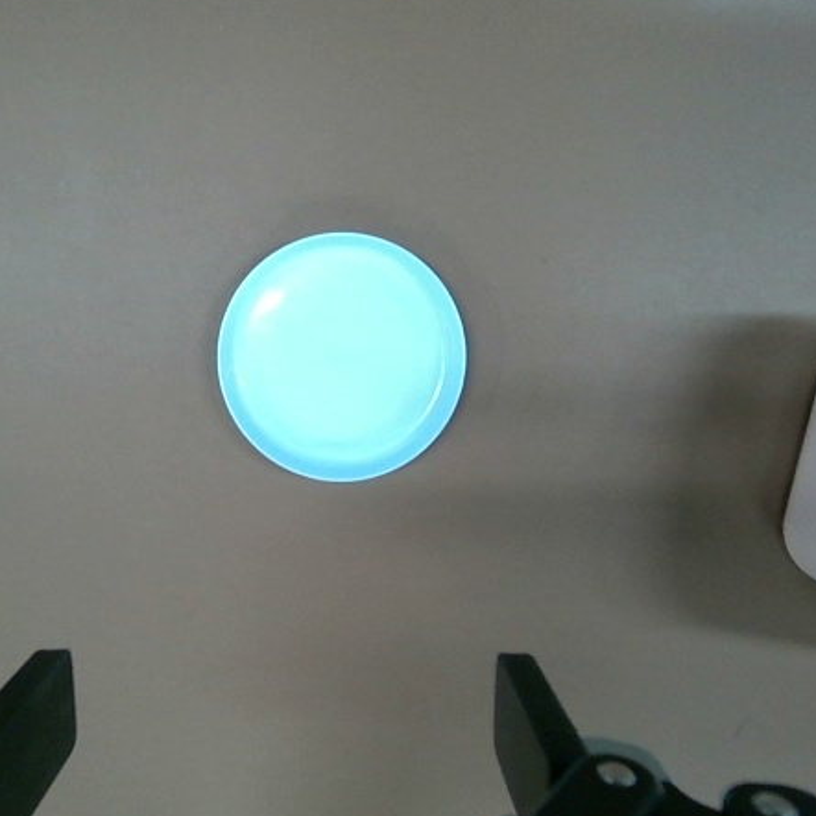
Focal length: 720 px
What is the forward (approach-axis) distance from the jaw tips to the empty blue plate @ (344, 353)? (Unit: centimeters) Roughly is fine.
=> 39 centimeters
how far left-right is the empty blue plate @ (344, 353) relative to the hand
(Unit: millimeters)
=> 21 millimeters to the right
